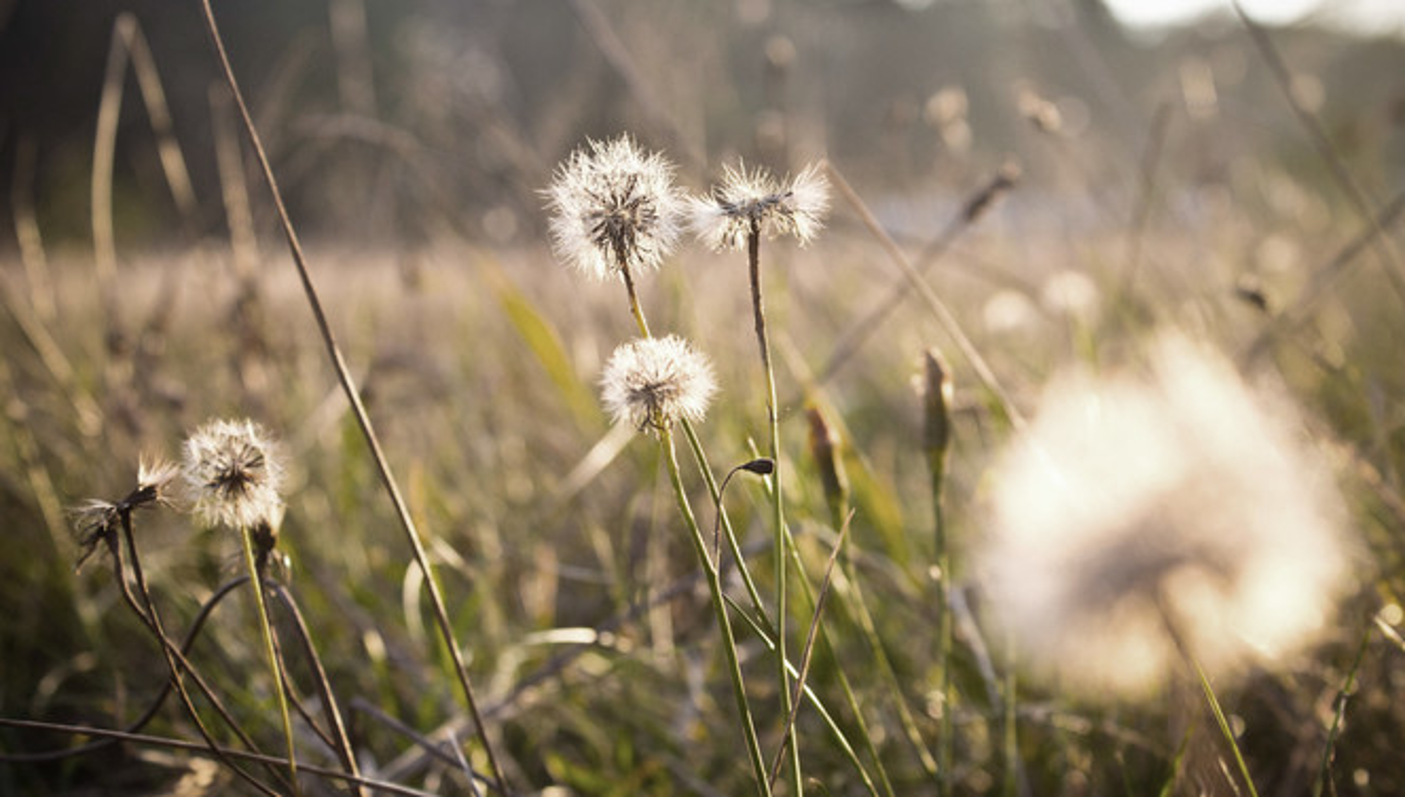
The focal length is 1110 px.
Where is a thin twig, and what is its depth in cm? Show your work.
Pixel: (809, 650)
Endpoints: (773, 783), (849, 510)
Size in the image = √((849 − 773)² + (783 − 510)²) = 283 px
Real size ≈ 5.3 cm
Distance from the camera = focal length × real size / size in the image = 1110 × 5.3 / 283 = 20.8 cm
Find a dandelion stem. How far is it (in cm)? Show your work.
Pixel: (699, 455)
Endpoints: (618, 261), (762, 616)
Size in the image = √((762 − 618)² + (616 − 261)²) = 383 px
Real size ≈ 6.9 cm
Distance from the camera = focal length × real size / size in the image = 1110 × 6.9 / 383 = 20.0 cm
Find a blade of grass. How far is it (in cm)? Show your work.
Pixel: (929, 299)
Endpoints: (826, 161), (1025, 425)
Size in the image = √((1025 − 826)² + (425 − 161)²) = 331 px
Real size ≈ 8.8 cm
Distance from the camera = focal length × real size / size in the image = 1110 × 8.8 / 331 = 29.5 cm
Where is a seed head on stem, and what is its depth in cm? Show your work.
Pixel: (614, 210)
Endpoints: (601, 280), (627, 136)
Size in the image = √((627 − 601)² + (280 − 136)²) = 146 px
Real size ≈ 2.8 cm
Distance from the camera = focal length × real size / size in the image = 1110 × 2.8 / 146 = 21.3 cm
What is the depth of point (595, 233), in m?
0.208
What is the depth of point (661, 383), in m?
0.203
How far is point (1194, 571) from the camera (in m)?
0.215
